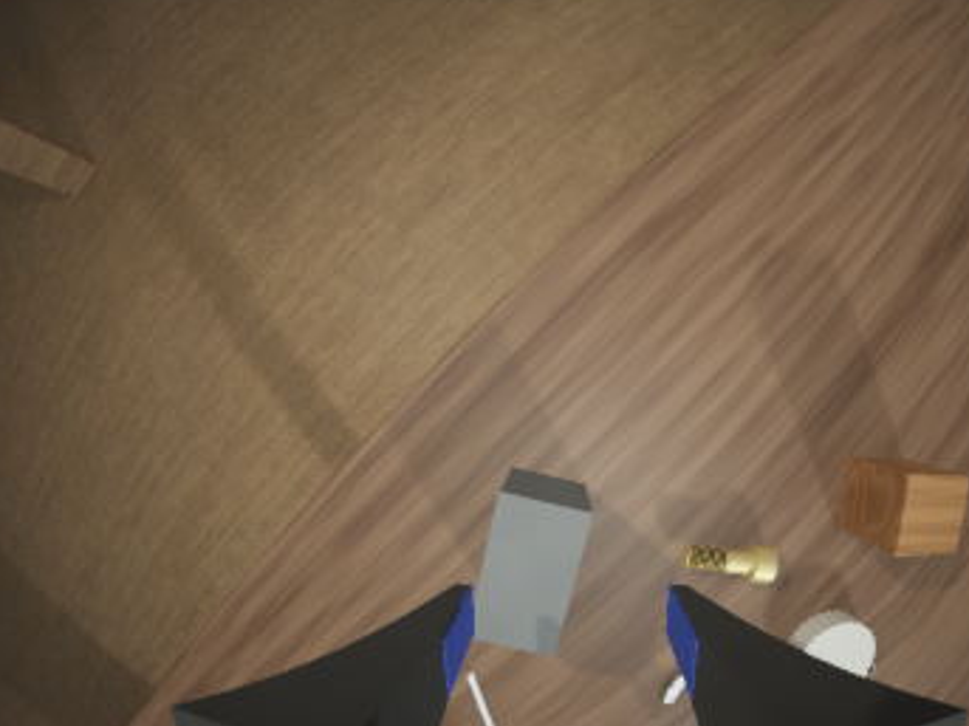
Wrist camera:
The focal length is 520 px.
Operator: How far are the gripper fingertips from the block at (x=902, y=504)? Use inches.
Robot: 5.7 in
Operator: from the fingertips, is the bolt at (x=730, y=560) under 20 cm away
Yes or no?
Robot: yes
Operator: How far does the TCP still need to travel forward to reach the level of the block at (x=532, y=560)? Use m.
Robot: 0.028 m
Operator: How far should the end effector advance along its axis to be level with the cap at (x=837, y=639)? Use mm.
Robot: 69 mm
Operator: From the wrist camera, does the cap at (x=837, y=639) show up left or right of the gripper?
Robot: right
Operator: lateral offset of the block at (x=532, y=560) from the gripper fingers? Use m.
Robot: left: 0.014 m
